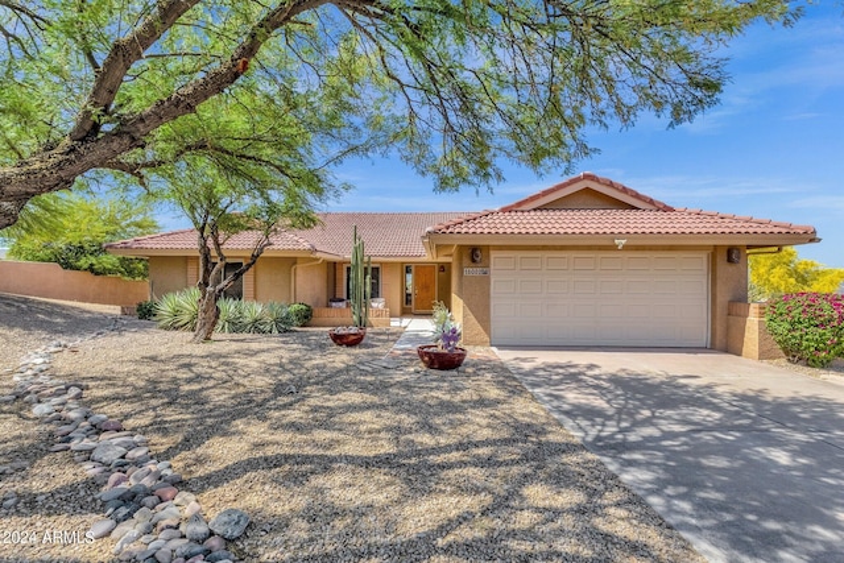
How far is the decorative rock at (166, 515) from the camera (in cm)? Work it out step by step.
Opposite edges: (152, 517), (181, 515)
Actual size ~ 23.0 cm
Size in pixels = sqrt((181 - 152)**2 + (517 - 515)**2) = 29 px
Focal length ~ 410 px
Distance = focal length * actual size / size in pixels = 410 * 23.0 / 29 = 325.2 cm
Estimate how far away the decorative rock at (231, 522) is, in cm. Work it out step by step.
Opposite edges: (208, 524), (249, 524)
Actual size ~ 31.2 cm
Size in pixels = 249 - 208 = 41 px
Distance = focal length * actual size / size in pixels = 410 * 31.2 / 41 = 312.0 cm
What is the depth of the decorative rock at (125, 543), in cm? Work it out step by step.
Opposite edges: (138, 531), (115, 554)
Actual size ~ 23.2 cm
Size in pixels = sqrt((138 - 115)**2 + (554 - 531)**2) = 33 px
Distance = focal length * actual size / size in pixels = 410 * 23.2 / 33 = 288.2 cm
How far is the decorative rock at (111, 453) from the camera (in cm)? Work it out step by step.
Opposite edges: (91, 452), (126, 452)
Actual size ~ 36.9 cm
Size in pixels = 126 - 91 = 35 px
Distance = focal length * actual size / size in pixels = 410 * 36.9 / 35 = 432.3 cm
